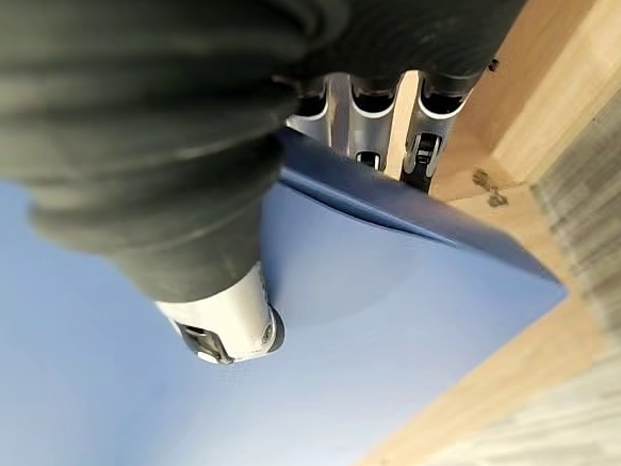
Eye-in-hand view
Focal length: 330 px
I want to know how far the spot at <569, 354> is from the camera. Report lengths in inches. 26.7 inches
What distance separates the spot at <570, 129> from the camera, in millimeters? 696 millimeters
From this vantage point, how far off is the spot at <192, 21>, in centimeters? 4.3 centimeters
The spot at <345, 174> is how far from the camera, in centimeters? 10.3 centimeters
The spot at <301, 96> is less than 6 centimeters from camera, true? no
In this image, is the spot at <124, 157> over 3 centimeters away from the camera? yes
